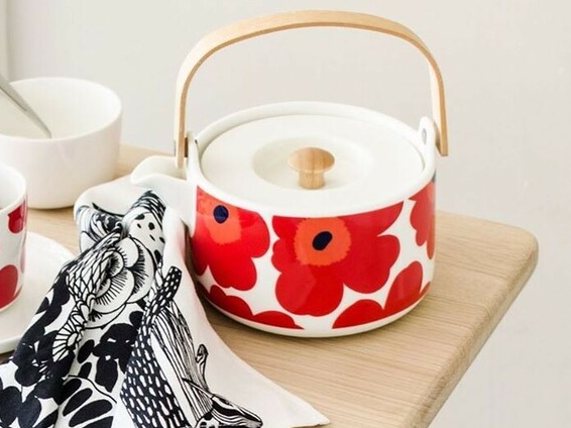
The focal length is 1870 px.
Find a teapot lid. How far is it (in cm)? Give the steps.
Pixel: (316, 158)
Edges: (201, 156), (433, 161)
Apparent size = sqrt((433 - 201)**2 + (161 - 156)**2) = 232 px
Actual size ~ 13.5 cm
Distance from the camera = focal length * actual size / apparent size = 1870 * 13.5 / 232 = 108.8 cm
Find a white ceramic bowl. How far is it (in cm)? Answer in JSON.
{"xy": [69, 143], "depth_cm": 120.4}
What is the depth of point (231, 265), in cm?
106.8
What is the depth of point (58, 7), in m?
1.650
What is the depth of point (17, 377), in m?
1.020
